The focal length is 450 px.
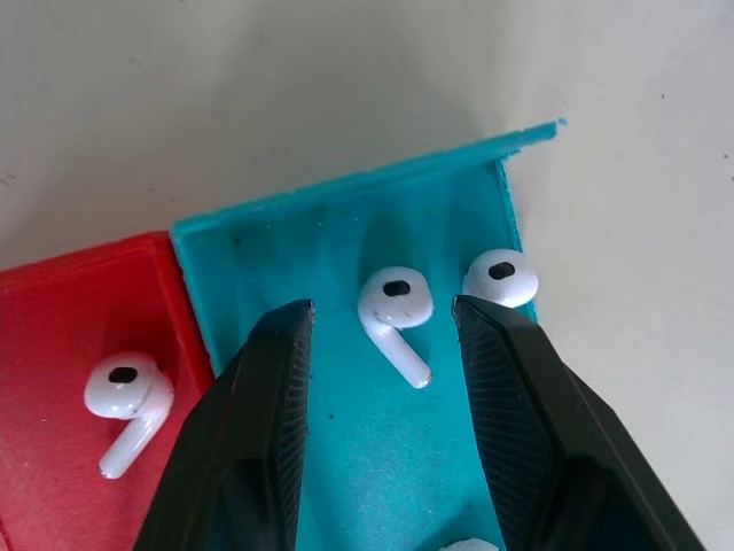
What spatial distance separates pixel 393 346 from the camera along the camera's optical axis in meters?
0.111

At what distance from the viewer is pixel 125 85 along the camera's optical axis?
0.106 meters

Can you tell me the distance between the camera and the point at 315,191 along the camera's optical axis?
3.69 inches

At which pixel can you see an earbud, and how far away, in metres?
[397,305], 0.105 metres

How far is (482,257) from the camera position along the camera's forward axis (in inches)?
4.46

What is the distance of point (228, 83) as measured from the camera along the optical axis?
108 millimetres

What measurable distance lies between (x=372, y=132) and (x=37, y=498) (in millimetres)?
122

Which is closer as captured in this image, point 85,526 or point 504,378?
point 504,378

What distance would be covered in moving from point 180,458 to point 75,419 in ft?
0.208

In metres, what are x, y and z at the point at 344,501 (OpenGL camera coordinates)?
(-0.004, -0.064, -0.128)

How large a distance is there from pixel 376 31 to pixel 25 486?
0.140 m

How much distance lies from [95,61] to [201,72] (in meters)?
0.024

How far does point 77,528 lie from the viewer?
0.111 metres

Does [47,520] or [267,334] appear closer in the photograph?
[267,334]

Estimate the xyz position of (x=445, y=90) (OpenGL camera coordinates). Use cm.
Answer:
(2.2, 4.7, -11.5)

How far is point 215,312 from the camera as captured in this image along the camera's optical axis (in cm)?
9.1

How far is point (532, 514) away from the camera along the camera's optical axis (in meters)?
0.064
